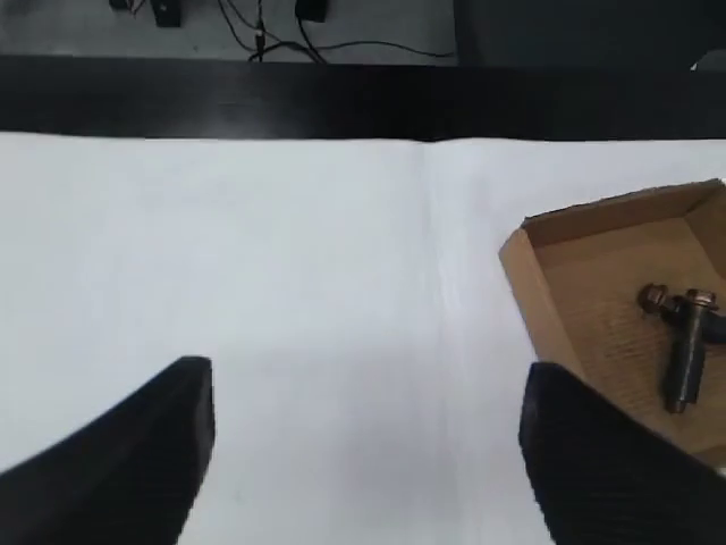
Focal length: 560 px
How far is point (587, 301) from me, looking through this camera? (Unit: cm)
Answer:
approx. 35.5 cm
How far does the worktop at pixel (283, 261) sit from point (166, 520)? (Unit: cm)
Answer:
approx. 25.4 cm
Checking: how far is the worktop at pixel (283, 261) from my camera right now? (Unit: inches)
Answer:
approx. 13.6 in
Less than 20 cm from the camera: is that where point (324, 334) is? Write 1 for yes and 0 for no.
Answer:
0
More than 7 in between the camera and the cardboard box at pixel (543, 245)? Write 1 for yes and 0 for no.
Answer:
1
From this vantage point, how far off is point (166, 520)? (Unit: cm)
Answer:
approx. 9.6 cm
